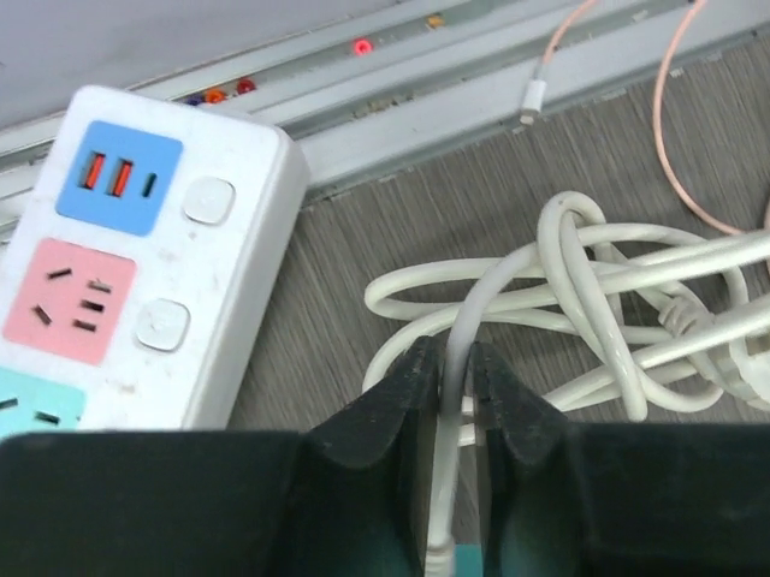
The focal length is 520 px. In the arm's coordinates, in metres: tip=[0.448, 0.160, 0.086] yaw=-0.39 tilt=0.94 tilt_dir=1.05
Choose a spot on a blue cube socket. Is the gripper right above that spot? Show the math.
Blue cube socket: pixel (112, 195)
Spot straight below the gripper: (453, 353)
Gap right in the image ≈ -0.105 m
Gap up in the image ≈ 0.049 m
Image right, in the arm's axes = (cos(yaw), sin(yaw)) = (cos(-0.39), sin(-0.39)) = (0.925, -0.380)
Image up, in the arm's axes = (-sin(yaw), cos(yaw)) = (0.380, 0.925)
Move = gap right · image right + gap up · image up = -0.105 · (0.925, -0.380) + 0.049 · (0.380, 0.925) = (-0.079, 0.085) m
New position = tip + move = (0.448, 0.160) + (-0.079, 0.085) = (0.369, 0.245) m
Distance to move = √((-0.079)² + 0.085²) = 0.116 m
Lined up (within 0.02 m)? 0.116 ≥ 0.02, so no
